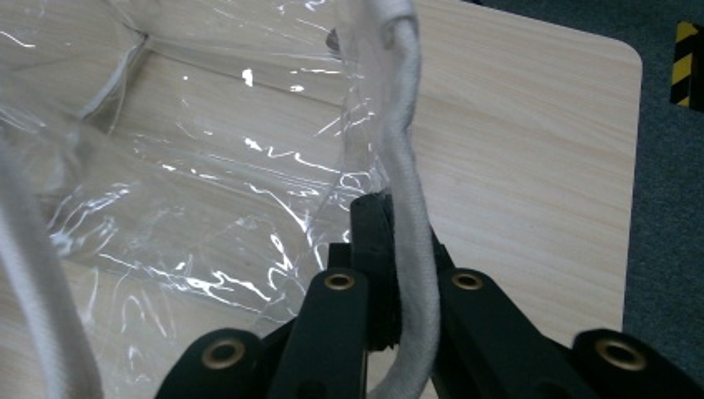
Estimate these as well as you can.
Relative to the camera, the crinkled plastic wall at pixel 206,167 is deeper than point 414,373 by 0.210 metres.
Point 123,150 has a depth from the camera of 0.288 metres.
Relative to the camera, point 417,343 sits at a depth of 0.073 metres.
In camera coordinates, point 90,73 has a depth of 0.318 metres.
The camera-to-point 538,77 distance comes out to 0.311 metres.
